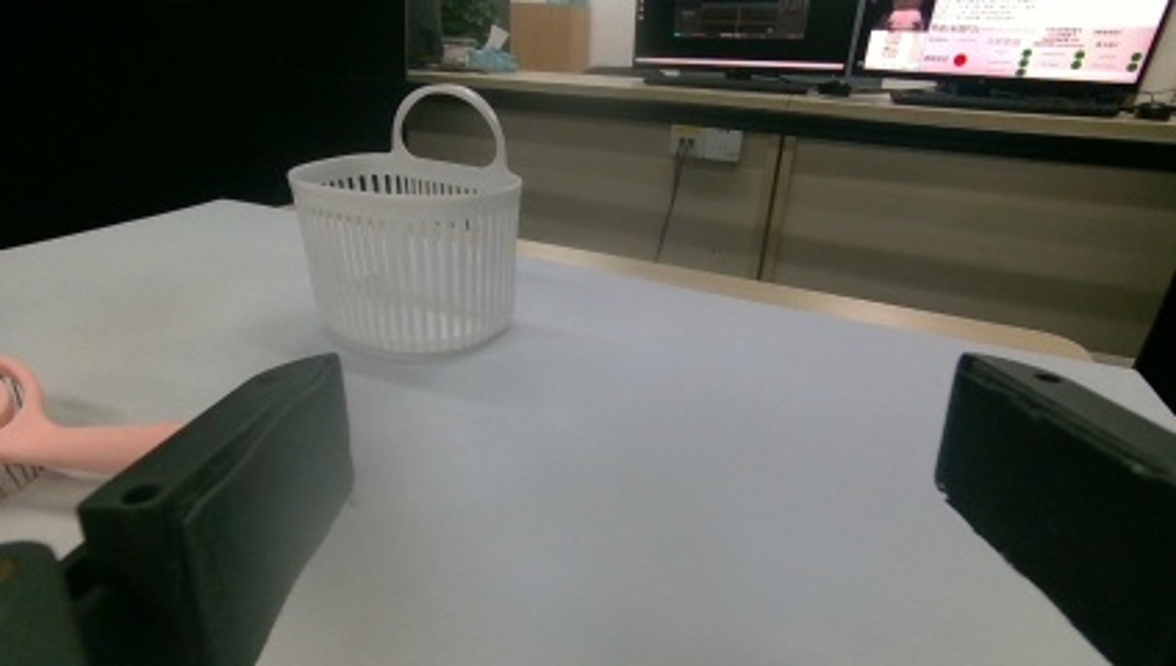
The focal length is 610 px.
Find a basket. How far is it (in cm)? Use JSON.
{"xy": [406, 217], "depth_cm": 30.7}
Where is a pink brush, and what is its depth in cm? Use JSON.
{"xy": [95, 450], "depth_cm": 22.2}
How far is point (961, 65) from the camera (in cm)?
146.2
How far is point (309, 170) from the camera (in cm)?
36.7
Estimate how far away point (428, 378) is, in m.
0.326
